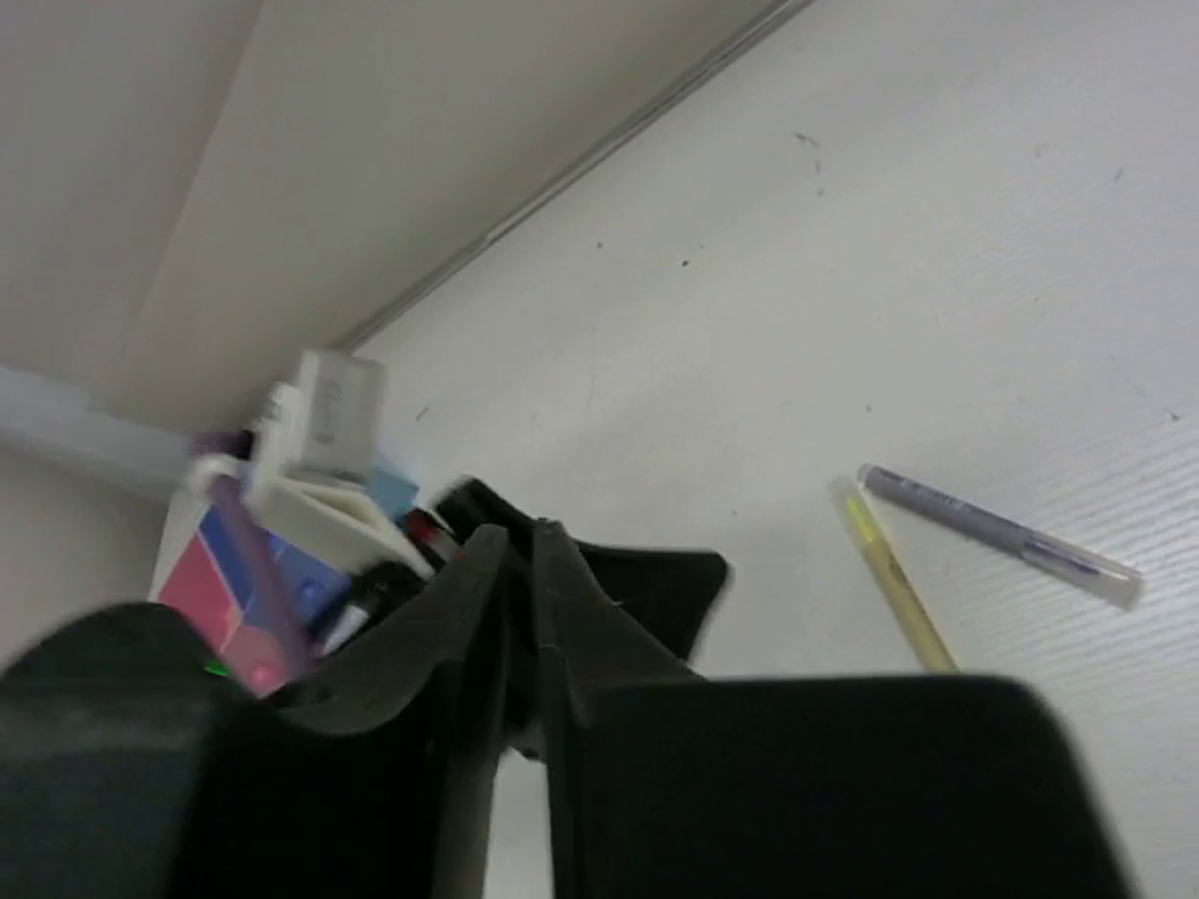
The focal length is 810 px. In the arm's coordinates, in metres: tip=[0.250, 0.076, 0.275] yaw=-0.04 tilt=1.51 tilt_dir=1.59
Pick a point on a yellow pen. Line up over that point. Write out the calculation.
Yellow pen: at (865, 533)
Where the gripper would land: (984, 772)
Offset right in the image ≈ -0.018 m
Offset up in the image ≈ 0.107 m
Image right, in the arm's axes = (cos(yaw), sin(yaw)) = (cos(-0.04), sin(-0.04)) = (0.999, -0.040)
Image up, in the arm's axes = (-sin(yaw), cos(yaw)) = (0.040, 0.999)
Move = offset right × image right + offset up × image up = -0.018 × (0.999, -0.040) + 0.107 × (0.040, 0.999) = (-0.014, 0.108) m
New position = tip + move = (0.250, 0.076) + (-0.014, 0.108) = (0.236, 0.184) m
Distance to move = √((-0.014)² + 0.108²) = 0.109 m
Already lined up (within 0.02 m)? 0.109 ≥ 0.02, so no
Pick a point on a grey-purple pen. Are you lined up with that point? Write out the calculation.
Grey-purple pen: at (1065, 561)
Where the gripper would land: (984, 772)
Offset right in the image ≈ 0.053 m
Offset up in the image ≈ 0.069 m
Image right, in the arm's axes = (cos(yaw), sin(yaw)) = (cos(-0.04), sin(-0.04)) = (0.999, -0.040)
Image up, in the arm's axes = (-sin(yaw), cos(yaw)) = (0.040, 0.999)
Move = offset right × image right + offset up × image up = 0.053 × (0.999, -0.040) + 0.069 × (0.040, 0.999) = (0.056, 0.067) m
New position = tip + move = (0.250, 0.076) + (0.056, 0.067) = (0.306, 0.143) m
Distance to move = √(0.056² + 0.067²) = 0.087 m
Lined up (within 0.02 m)? 0.087 ≥ 0.02, so no
